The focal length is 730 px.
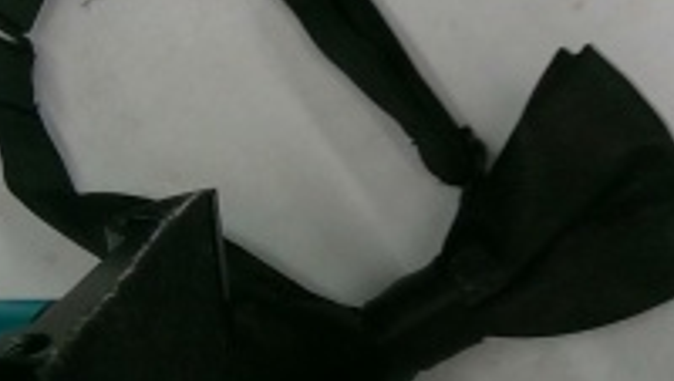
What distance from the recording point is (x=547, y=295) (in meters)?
0.118

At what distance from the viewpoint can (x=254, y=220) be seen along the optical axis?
0.144 metres

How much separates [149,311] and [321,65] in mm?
79

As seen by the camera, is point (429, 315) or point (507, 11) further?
point (507, 11)

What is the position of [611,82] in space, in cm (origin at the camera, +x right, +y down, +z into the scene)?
(4.6, -1.8, 11.7)

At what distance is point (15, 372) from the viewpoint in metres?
0.064

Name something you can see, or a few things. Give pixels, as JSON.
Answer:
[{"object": "bow tie", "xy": [473, 301]}]

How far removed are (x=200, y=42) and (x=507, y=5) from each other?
6.3cm

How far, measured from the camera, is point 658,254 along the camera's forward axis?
11.9 centimetres

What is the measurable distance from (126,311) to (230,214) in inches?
2.73

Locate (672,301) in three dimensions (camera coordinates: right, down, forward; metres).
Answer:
(0.061, 0.020, 0.126)

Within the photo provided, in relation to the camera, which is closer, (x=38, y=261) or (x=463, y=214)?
(x=463, y=214)

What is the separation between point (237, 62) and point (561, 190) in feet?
0.233

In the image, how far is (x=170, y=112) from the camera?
15.2cm

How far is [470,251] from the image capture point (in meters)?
0.119

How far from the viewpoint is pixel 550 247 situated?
4.61 inches

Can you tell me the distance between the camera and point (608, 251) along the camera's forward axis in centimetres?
11.7

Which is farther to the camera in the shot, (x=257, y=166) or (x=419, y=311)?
(x=257, y=166)
